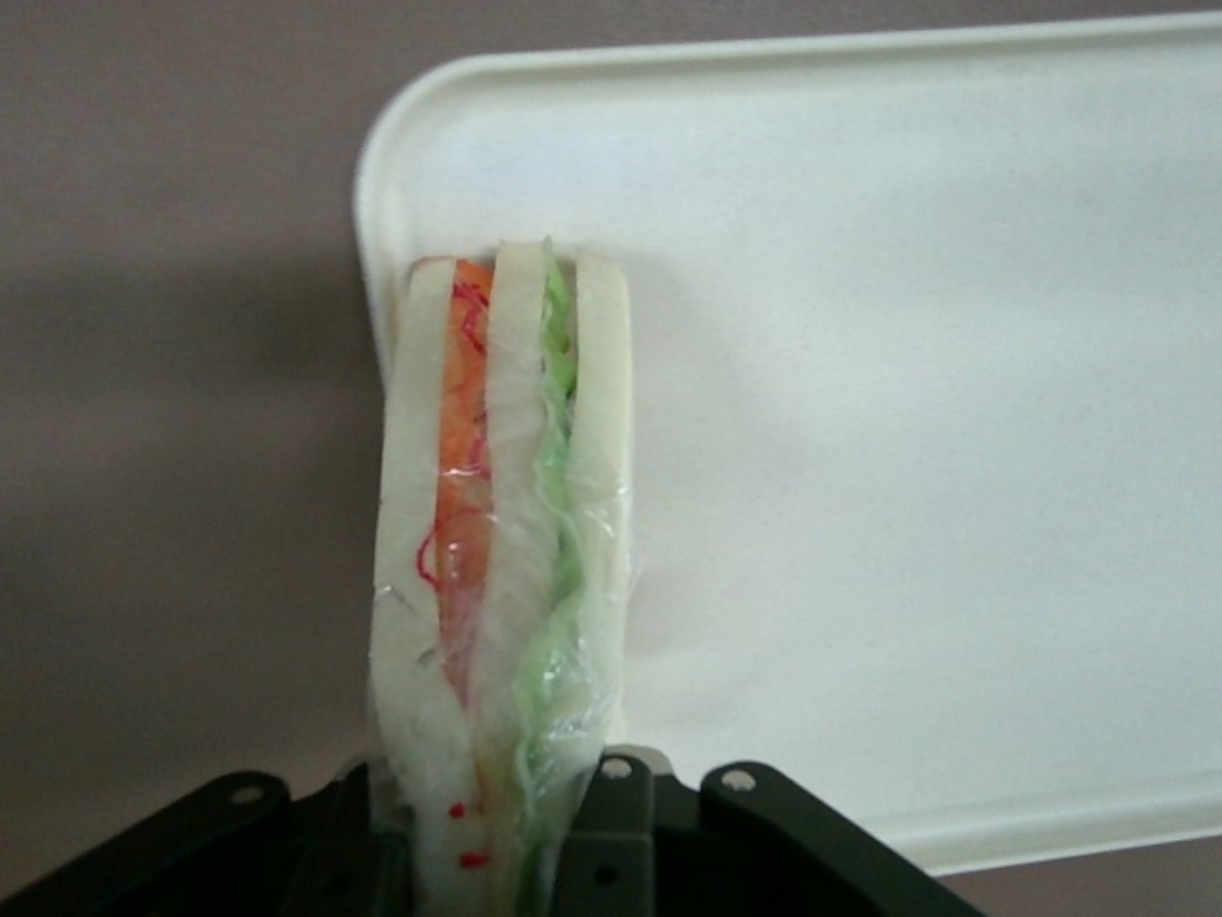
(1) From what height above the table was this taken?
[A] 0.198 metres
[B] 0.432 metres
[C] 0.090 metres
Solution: A
